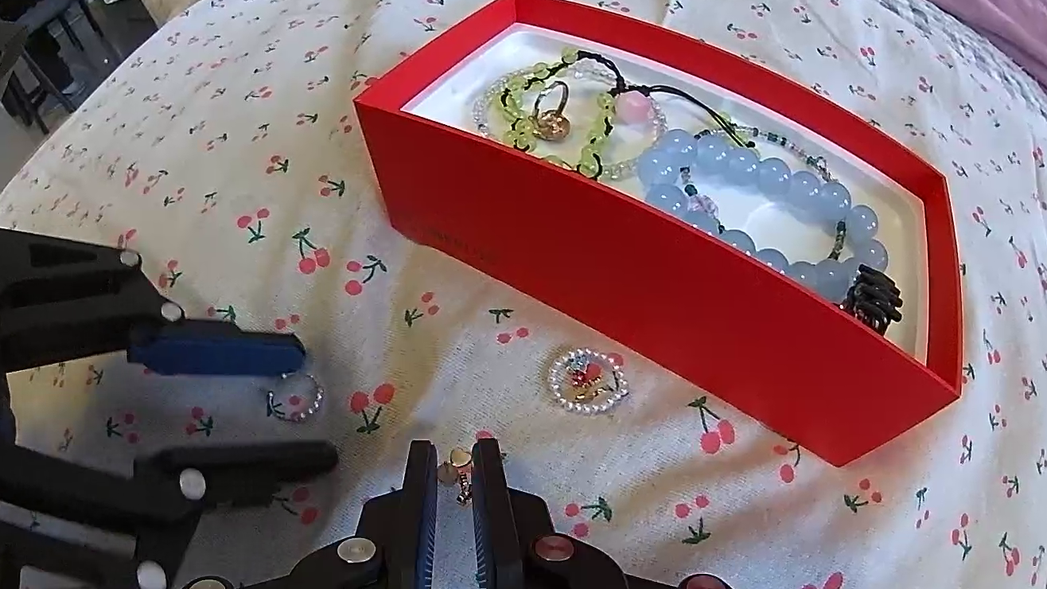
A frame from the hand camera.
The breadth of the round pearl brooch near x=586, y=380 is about 2.2 cm.
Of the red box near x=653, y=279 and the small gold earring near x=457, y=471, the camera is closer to the red box.
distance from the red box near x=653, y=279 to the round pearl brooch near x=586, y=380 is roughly 3.9 cm
